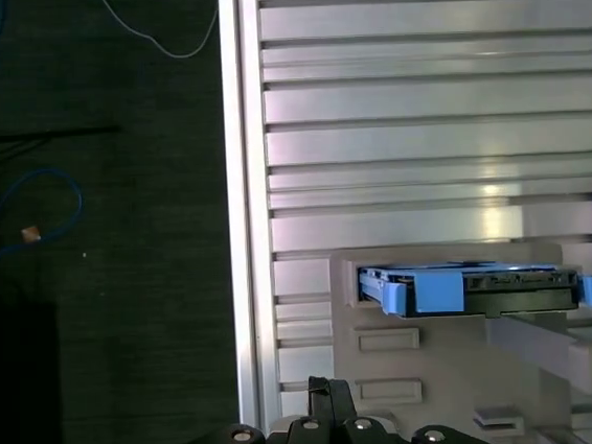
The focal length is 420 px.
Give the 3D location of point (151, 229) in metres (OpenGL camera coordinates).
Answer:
(-0.421, -0.022, -1.211)

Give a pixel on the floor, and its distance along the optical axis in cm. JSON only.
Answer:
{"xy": [96, 249], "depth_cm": 120.7}

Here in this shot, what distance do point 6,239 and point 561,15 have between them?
138.6 centimetres

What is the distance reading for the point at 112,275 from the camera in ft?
3.94

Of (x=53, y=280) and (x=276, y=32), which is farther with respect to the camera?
(x=53, y=280)

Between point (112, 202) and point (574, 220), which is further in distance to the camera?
point (112, 202)

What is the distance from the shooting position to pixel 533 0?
0.40 m

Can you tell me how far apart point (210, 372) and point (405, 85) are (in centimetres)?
103.0

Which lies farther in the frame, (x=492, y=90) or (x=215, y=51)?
(x=215, y=51)

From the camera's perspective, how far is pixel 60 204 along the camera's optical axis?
1.22 m

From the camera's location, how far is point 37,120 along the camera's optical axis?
48.51 inches

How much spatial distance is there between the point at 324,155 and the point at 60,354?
114.9cm

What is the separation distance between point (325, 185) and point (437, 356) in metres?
0.19

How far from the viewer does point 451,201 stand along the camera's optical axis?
386 millimetres

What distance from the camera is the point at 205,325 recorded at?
1190 millimetres

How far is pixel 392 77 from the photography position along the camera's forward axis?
0.39 metres

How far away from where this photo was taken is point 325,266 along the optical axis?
14.96 inches

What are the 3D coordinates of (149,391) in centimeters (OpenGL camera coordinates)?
(-42.1, -48.7, -117.6)
